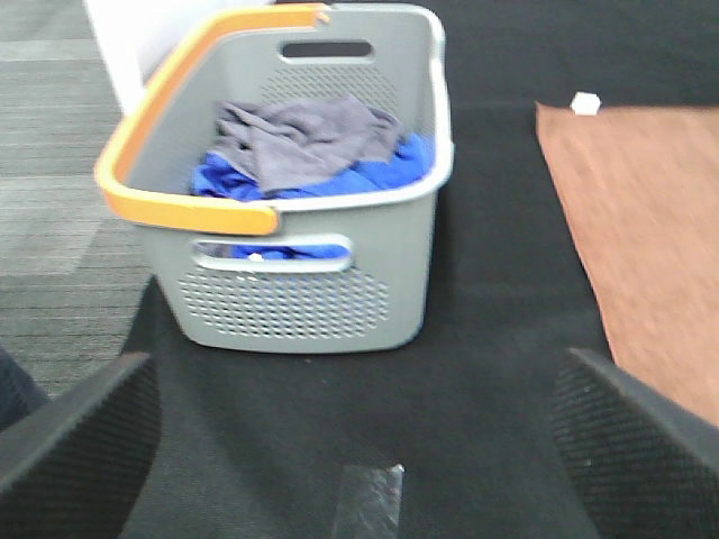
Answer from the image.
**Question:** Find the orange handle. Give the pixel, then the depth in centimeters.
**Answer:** [136, 126], 46.4 centimetres

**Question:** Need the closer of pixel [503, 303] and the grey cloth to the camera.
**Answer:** pixel [503, 303]

